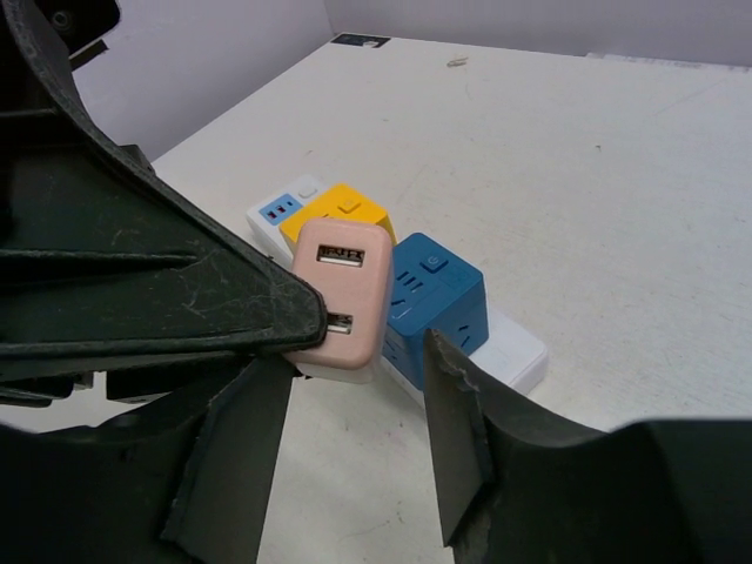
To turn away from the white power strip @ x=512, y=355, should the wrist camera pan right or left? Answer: left
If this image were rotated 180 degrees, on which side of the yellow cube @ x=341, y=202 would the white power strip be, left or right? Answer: left
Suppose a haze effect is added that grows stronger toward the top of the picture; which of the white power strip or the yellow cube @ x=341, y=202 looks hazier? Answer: the yellow cube
